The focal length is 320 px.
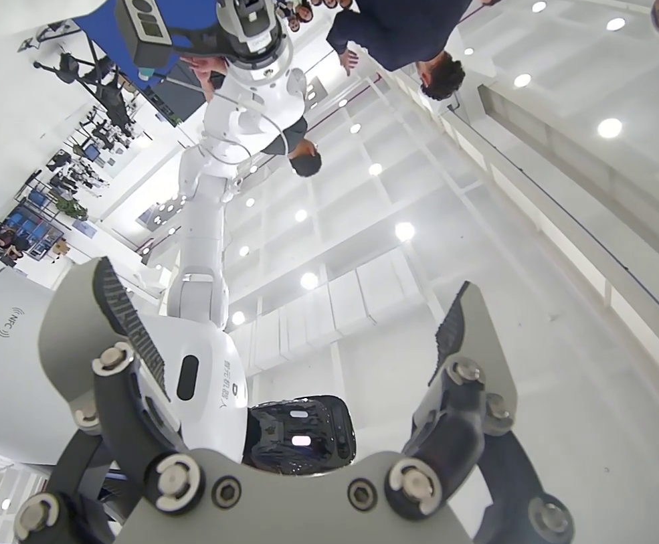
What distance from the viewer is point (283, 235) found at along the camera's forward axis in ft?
23.870

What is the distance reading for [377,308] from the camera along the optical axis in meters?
5.675

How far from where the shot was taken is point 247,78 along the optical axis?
349mm

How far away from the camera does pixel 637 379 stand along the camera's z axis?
4084 mm

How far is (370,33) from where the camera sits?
134.4cm

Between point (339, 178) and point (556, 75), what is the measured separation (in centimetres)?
406.4

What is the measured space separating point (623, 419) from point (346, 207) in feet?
17.631

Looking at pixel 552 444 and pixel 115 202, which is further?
pixel 115 202

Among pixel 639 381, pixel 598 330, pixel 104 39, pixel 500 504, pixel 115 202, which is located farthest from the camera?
pixel 115 202

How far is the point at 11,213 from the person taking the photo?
16.075 ft

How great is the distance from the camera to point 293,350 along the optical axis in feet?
19.957

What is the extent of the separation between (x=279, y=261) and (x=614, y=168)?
18.322 ft

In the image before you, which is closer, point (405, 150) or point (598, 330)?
point (598, 330)

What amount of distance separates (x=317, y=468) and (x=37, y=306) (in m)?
0.540

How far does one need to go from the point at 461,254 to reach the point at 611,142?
237.5cm

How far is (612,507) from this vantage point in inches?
147.42

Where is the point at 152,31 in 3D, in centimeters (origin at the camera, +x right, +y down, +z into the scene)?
(-16.2, -22.3, 26.7)

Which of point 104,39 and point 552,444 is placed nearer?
point 104,39

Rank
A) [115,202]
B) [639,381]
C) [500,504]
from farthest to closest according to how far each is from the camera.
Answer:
[115,202], [639,381], [500,504]

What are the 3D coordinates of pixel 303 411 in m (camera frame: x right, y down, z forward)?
(-0.053, 0.287, 0.653)

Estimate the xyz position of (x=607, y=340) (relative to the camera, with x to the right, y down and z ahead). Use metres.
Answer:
(3.654, 0.895, 4.426)

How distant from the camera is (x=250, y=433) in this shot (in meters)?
0.611

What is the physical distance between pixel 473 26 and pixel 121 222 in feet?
27.341
